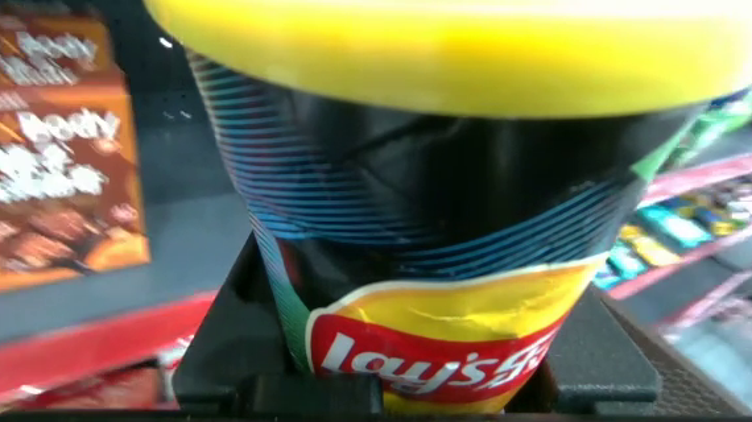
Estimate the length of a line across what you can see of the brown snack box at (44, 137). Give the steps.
True span ≈ 22.6 cm
Opposite edges: (44, 19), (44, 282)
Apparent span = 282 − 19 = 263 px
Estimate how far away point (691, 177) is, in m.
0.807
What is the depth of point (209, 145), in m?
0.535
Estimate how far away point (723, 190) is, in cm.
156.7
